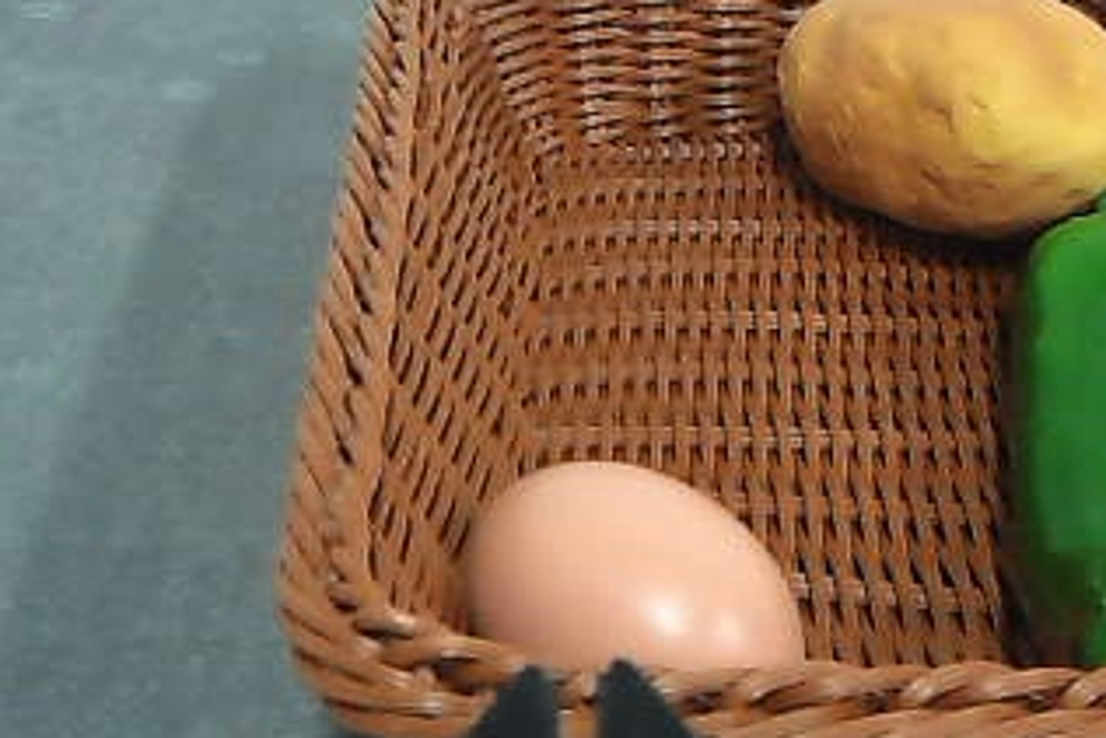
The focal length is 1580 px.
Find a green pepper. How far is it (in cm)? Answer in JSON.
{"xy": [1093, 382], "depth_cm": 30.1}
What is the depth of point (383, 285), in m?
0.277
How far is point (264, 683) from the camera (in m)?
0.281
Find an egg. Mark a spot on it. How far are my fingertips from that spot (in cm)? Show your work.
Where the fingertips would meet: at (592, 712), depth ≈ 12.3 cm
Egg: at (596, 564), depth ≈ 23.8 cm
Ahead = object depth − fingertip depth = 23.8 − 12.3 = 11.5 cm
Right of the fingertips ≈ 0.2 cm
Down from the fingertips ≈ 0.6 cm
Total distance = √(ahead² + right² + down²) = √(11.5² + 0.2² + 0.6²) = 11.5 cm
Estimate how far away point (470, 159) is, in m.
0.371
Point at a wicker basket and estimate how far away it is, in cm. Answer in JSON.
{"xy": [589, 260], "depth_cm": 38.7}
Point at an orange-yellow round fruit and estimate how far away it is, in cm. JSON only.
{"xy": [960, 103], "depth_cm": 35.0}
